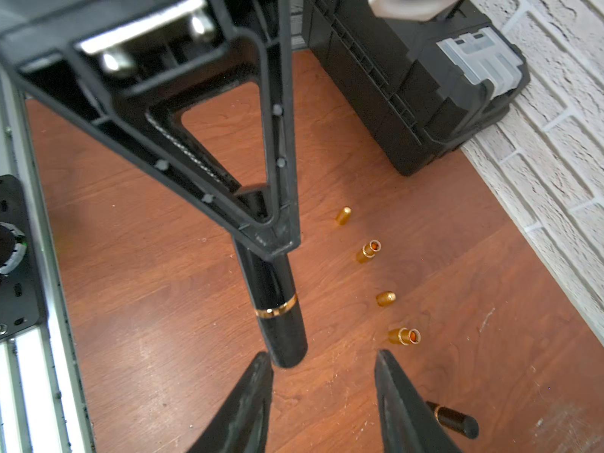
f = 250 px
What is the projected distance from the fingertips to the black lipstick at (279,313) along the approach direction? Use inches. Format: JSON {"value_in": 0.9}
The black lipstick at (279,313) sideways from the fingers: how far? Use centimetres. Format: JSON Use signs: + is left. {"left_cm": 2.2}
